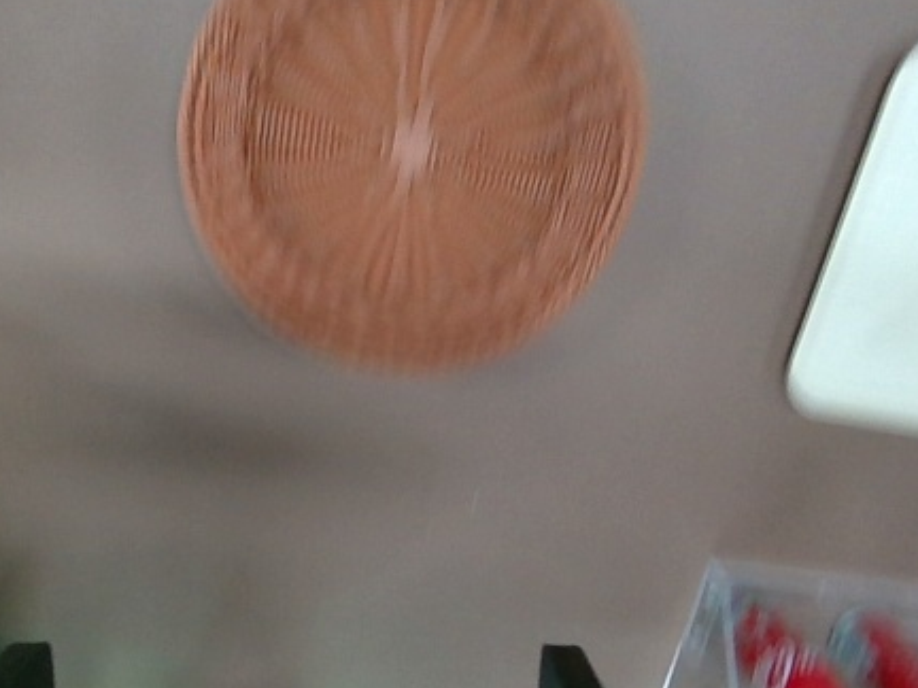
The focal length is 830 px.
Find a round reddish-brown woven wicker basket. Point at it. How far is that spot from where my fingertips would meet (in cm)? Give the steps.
Where the fingertips would meet: at (303, 657), depth ≈ 16.3 cm
Round reddish-brown woven wicker basket: at (413, 100), depth ≈ 54.8 cm
Ahead = object depth − fingertip depth = 54.8 − 16.3 = 38.5 cm
Right of the fingertips ≈ 4.4 cm
Down from the fingertips ≈ -24.7 cm
Total distance = √(ahead² + right² + down²) = √(38.5² + 4.4² + (-24.7)²) = 46.0 cm
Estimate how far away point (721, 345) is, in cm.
61.6
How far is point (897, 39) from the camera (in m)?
0.55
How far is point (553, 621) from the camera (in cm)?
69.2
